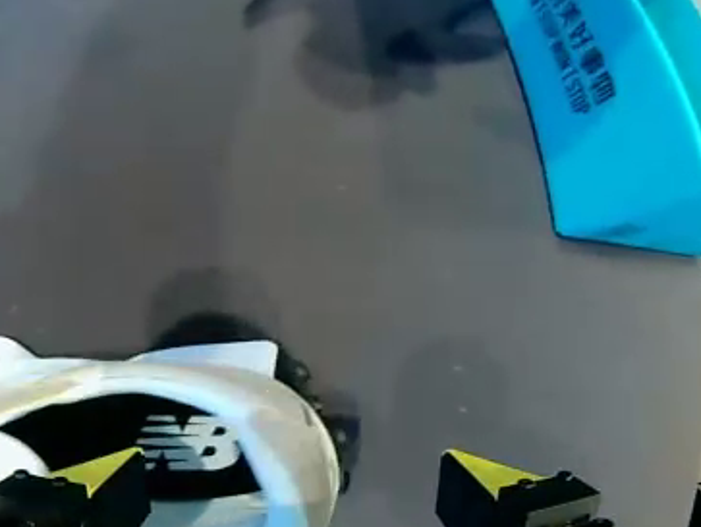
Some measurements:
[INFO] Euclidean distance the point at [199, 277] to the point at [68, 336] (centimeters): 8.1
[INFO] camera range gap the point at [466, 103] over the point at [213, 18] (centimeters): 4.7
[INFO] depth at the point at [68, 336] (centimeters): 17.6
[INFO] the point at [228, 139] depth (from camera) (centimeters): 22.3
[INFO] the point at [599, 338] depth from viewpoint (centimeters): 28.8
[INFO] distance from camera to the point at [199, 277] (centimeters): 20.4
